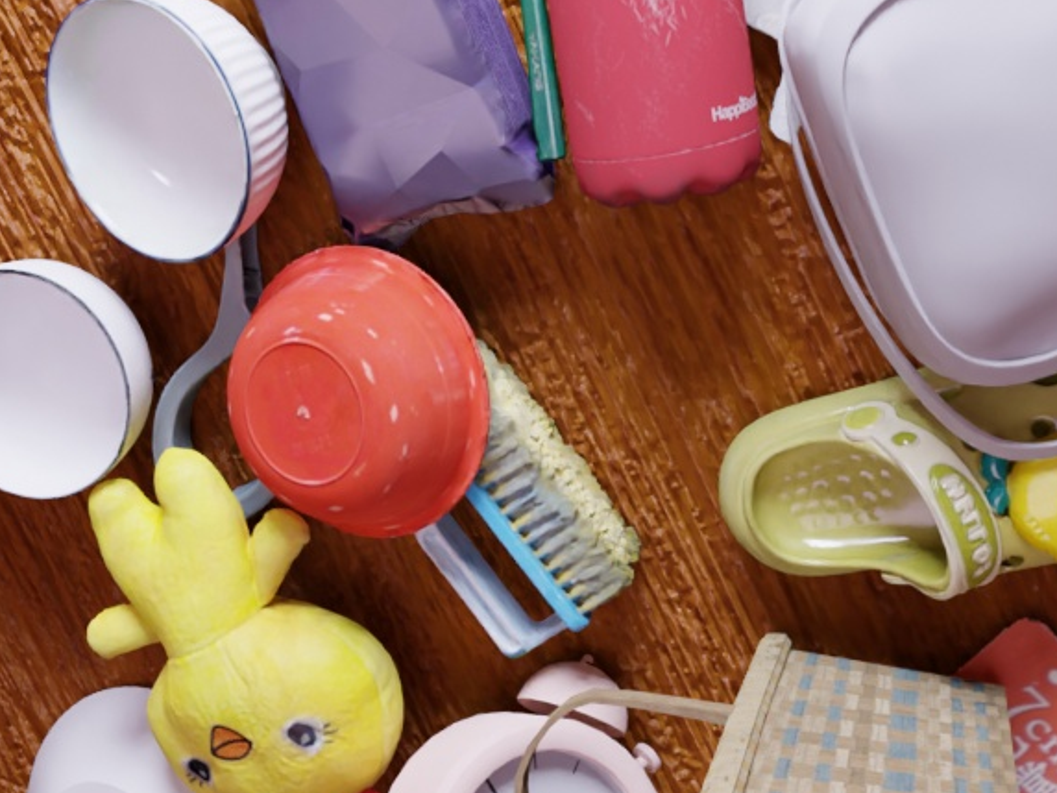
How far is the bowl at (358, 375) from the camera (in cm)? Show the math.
Edges: (363, 245), (363, 537)
Physical size parallel to the image plane ≈ 12.5 cm
Apparent size = 537 − 245 = 292 px
Focal length ≈ 1700 px
Depth = focal length × physical size ÷ apparent size = 1700 × 12.5 ÷ 292 = 72.8 cm
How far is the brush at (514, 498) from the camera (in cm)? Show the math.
Edges: (475, 340), (638, 557)
Physical size parallel to the image plane ≈ 12.1 cm
Apparent size = √((638 − 475)² + (557 − 340)²) = 271 px
Depth = focal length × physical size ÷ apparent size = 1700 × 12.1 ÷ 271 = 75.9 cm
